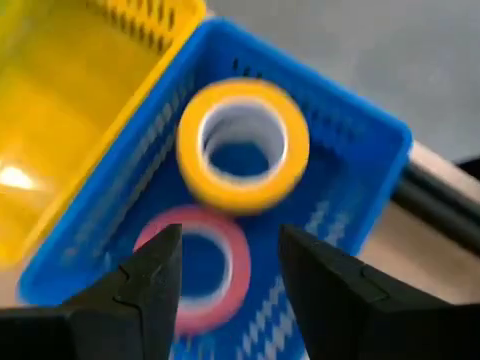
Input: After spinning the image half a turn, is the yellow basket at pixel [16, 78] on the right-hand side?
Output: Yes.
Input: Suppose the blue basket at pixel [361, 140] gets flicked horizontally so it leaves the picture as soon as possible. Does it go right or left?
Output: Right.
